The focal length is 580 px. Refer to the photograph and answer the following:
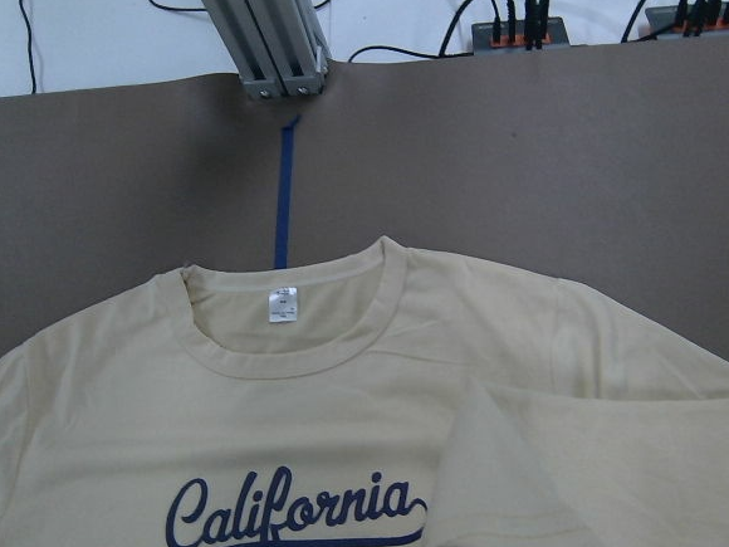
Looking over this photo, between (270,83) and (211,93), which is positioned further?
(211,93)

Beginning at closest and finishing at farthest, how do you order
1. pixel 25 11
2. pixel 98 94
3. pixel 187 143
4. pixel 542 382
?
pixel 542 382
pixel 187 143
pixel 98 94
pixel 25 11

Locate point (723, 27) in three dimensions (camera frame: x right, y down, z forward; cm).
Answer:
(34.0, -23.4, 54.1)

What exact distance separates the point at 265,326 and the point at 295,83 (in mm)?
201

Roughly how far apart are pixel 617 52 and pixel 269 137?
0.29 m

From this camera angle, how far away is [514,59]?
481 mm

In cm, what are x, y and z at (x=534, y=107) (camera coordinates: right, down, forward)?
(13.6, -13.3, 46.3)

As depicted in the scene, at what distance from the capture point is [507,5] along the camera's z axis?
2.006ft

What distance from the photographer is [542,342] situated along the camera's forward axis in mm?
399

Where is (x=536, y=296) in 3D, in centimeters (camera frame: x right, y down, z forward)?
(12.2, 1.6, 41.0)

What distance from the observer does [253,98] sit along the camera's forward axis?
1.654ft

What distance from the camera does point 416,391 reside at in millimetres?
401

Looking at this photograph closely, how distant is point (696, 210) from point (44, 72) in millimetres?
707

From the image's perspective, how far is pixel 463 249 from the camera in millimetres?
432

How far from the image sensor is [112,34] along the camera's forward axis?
701 mm

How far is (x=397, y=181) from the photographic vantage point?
45.9 cm

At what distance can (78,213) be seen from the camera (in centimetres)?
49.4

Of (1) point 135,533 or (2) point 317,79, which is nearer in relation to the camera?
(1) point 135,533

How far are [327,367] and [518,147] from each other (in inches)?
8.85

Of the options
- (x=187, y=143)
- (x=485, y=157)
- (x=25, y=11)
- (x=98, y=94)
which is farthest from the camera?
(x=25, y=11)

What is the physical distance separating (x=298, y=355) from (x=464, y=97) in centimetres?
24.7

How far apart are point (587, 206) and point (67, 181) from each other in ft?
1.41

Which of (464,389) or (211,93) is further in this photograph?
(211,93)
